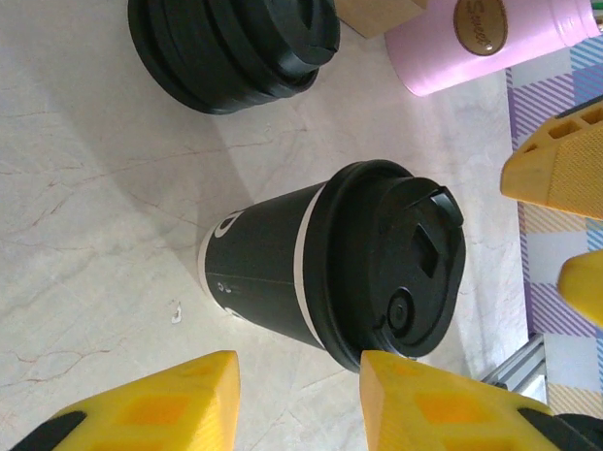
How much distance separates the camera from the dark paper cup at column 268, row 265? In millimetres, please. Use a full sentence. The dark paper cup at column 268, row 265 is at a depth of 153 mm.
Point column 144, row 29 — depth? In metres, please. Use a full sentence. The distance from the camera to point column 144, row 29 is 0.195 m.
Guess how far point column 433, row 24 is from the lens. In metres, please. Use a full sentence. Looking through the camera, point column 433, row 24 is about 0.338 m away.
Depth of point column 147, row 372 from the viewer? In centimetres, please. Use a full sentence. Point column 147, row 372 lies at roughly 19.3 cm from the camera.
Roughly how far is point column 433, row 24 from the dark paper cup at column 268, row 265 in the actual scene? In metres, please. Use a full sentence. The straight-line distance between point column 433, row 24 and the dark paper cup at column 268, row 265 is 0.298 m.
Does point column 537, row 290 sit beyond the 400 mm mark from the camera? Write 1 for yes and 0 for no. 1
